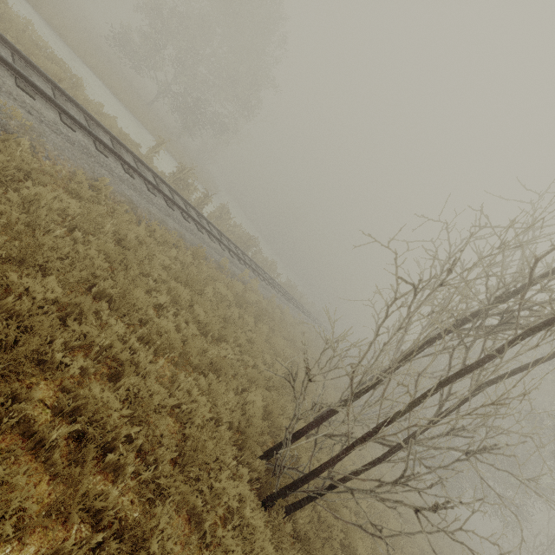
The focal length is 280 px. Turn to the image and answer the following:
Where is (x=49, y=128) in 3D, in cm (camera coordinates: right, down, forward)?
(-553, -361, 674)

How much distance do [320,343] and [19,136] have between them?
81.0ft

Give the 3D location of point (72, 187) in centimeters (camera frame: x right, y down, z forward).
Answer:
(-471, -206, 637)

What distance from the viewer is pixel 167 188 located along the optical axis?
12.3 metres

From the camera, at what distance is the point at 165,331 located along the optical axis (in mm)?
5859

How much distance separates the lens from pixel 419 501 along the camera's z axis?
17.2 m

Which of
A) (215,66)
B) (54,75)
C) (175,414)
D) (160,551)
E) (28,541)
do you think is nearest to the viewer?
(28,541)

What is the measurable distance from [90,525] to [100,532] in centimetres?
15

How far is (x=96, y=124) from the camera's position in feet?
30.5

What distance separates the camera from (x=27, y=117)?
6.18 metres

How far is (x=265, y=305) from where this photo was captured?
15.8 m

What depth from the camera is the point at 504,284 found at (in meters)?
5.74

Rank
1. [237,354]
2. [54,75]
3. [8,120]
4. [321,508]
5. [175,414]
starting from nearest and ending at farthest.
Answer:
[175,414], [8,120], [321,508], [237,354], [54,75]

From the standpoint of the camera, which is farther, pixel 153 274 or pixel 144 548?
pixel 153 274

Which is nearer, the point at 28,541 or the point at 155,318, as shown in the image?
the point at 28,541

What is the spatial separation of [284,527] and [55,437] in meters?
4.12

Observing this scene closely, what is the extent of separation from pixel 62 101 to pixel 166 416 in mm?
9477

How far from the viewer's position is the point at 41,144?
6.13 metres

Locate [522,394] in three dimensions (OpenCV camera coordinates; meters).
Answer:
(1.94, 0.93, 2.20)

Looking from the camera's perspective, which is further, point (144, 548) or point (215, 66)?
point (215, 66)

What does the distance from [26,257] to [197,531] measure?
466cm

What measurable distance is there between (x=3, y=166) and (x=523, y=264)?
10.2 meters

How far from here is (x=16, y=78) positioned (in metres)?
6.48
